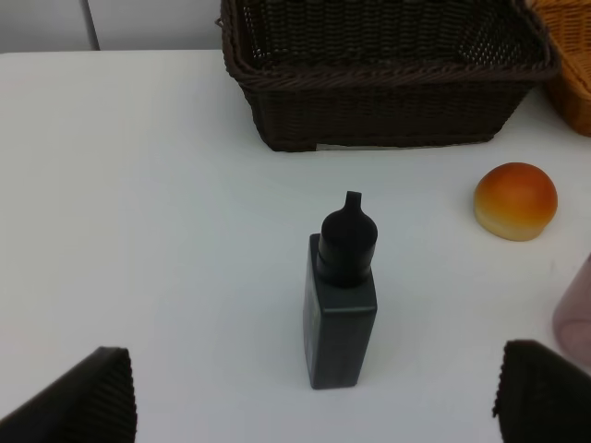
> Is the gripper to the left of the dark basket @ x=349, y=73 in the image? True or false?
true
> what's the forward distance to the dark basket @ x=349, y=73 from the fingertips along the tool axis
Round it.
36 cm
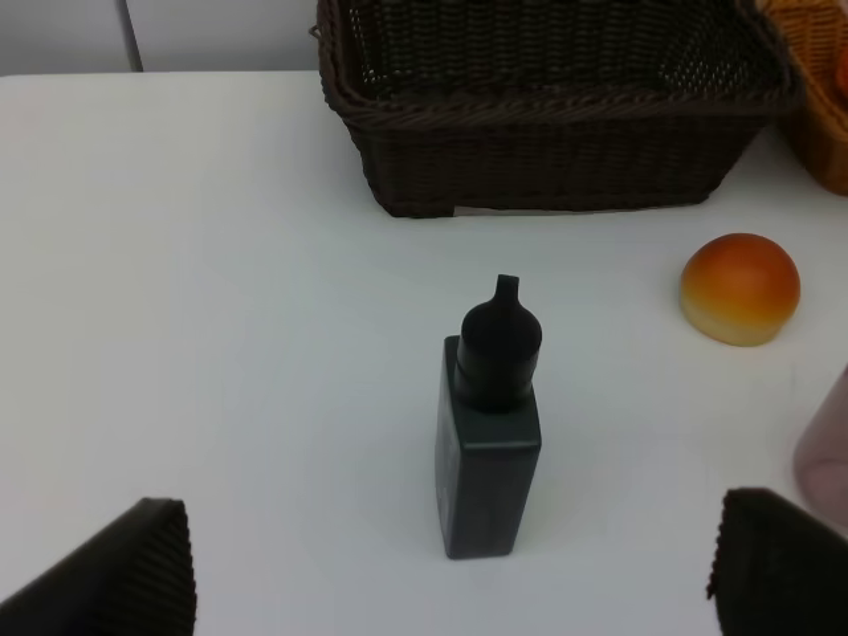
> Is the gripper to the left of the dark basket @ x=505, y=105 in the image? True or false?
true
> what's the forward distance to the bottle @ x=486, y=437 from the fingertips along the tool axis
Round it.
15 cm
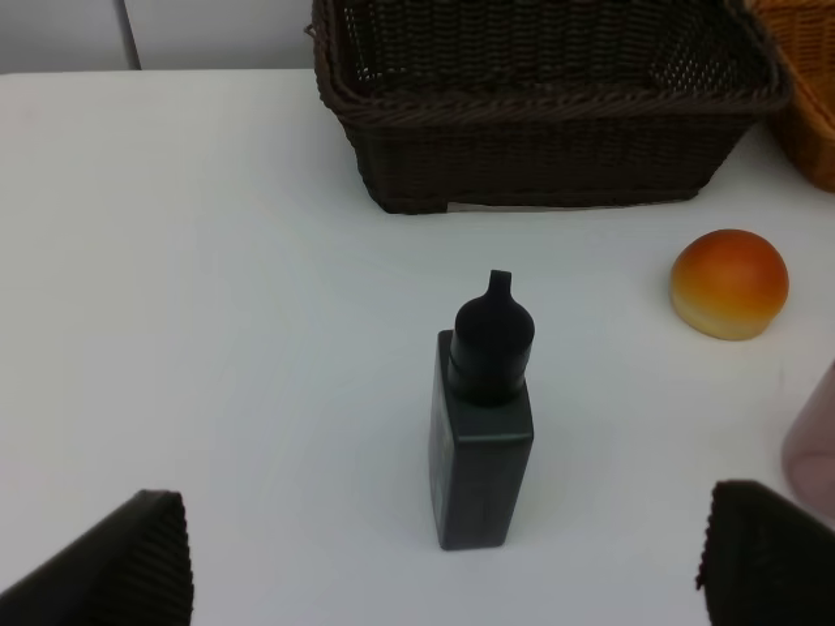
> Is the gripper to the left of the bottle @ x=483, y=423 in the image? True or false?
true
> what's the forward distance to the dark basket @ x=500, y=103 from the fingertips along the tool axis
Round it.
36 cm
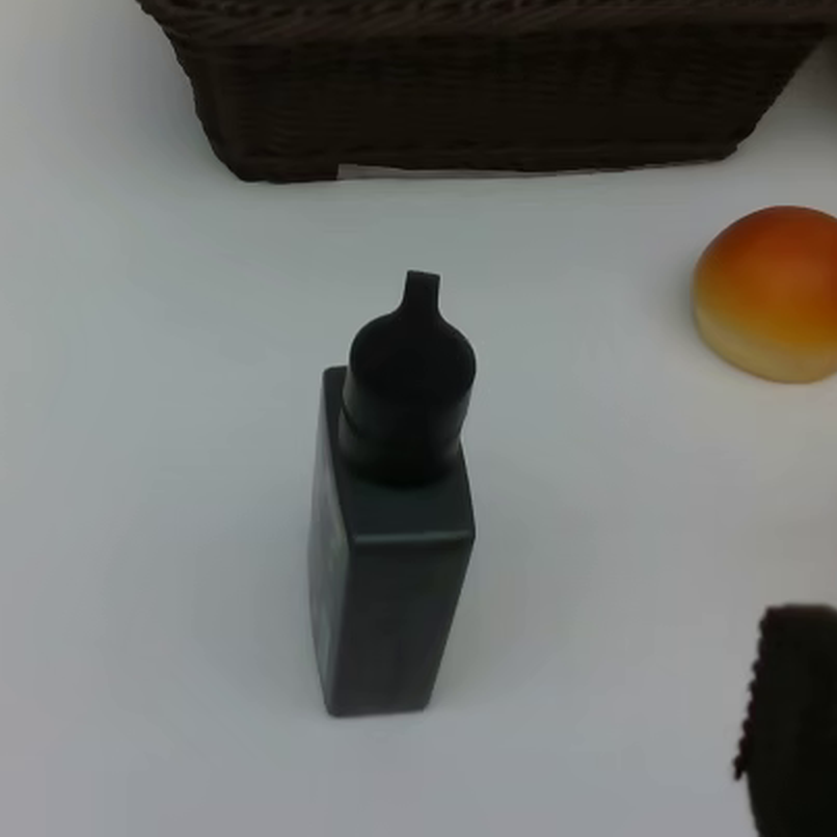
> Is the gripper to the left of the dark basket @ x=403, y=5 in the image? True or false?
true
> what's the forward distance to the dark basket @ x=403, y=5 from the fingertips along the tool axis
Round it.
36 cm
